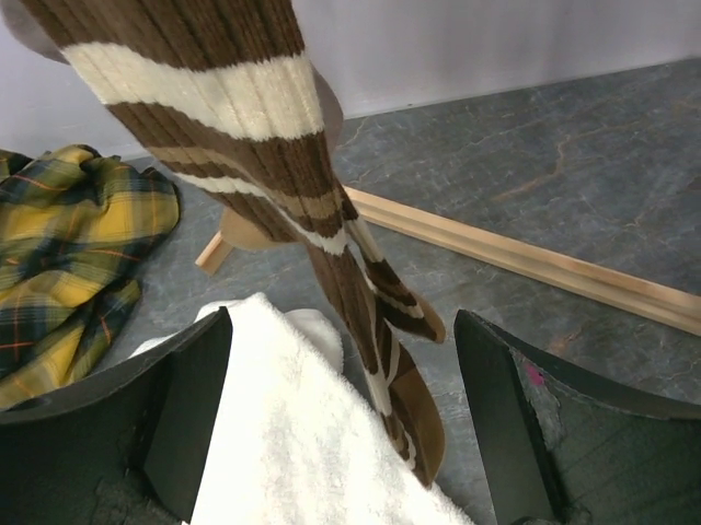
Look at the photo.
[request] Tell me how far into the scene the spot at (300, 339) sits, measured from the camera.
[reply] 36.6 centimetres
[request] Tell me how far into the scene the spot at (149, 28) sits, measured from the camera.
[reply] 7.6 centimetres
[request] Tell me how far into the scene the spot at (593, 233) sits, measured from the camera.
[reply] 41.4 centimetres
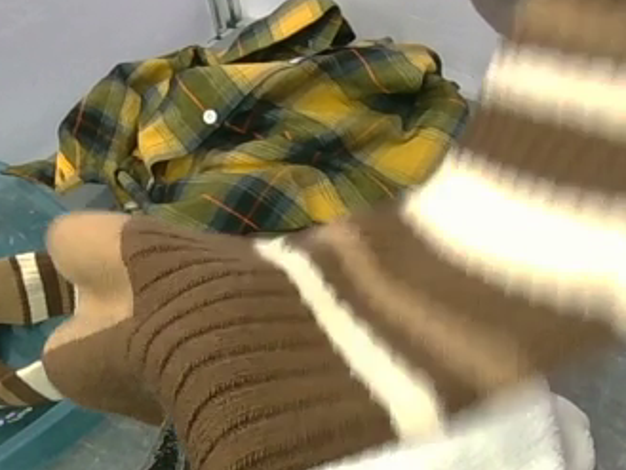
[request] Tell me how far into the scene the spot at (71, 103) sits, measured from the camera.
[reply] 92.6 centimetres
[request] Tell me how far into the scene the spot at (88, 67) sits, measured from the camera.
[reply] 92.7 centimetres
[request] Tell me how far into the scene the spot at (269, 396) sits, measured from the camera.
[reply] 9.8 centimetres
